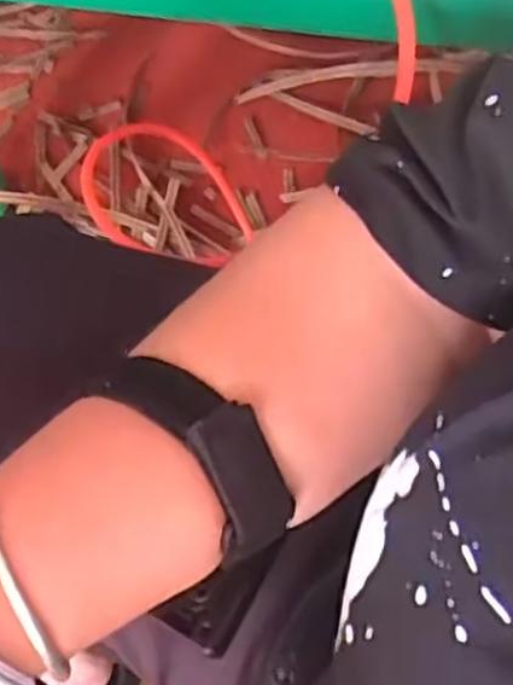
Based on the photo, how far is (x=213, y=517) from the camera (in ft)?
0.855

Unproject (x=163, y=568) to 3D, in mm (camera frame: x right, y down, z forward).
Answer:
(-29, 68, 256)

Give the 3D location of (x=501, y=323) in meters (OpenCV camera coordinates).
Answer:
(0.079, -0.007, 0.283)

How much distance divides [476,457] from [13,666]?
0.139m

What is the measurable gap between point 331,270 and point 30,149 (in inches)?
28.17

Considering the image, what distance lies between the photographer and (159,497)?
251 mm

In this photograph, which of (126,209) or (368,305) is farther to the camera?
(126,209)

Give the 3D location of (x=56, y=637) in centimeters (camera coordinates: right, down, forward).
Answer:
(-5.9, 8.4, 24.1)

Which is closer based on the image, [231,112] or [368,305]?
[368,305]

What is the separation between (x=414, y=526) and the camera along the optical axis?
21.1 centimetres

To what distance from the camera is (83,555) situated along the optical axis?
0.243 metres

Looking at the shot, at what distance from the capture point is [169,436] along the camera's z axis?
0.842 feet

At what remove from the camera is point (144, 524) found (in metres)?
0.250

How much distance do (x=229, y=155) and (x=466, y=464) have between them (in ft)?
2.383

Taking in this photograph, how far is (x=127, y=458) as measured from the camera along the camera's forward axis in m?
0.250

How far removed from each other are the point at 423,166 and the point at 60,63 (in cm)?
76.7

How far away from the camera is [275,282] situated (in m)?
0.282

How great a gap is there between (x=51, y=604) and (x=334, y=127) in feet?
2.432

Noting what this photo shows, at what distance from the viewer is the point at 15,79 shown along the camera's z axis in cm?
93.8

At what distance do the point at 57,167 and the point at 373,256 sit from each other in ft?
2.347
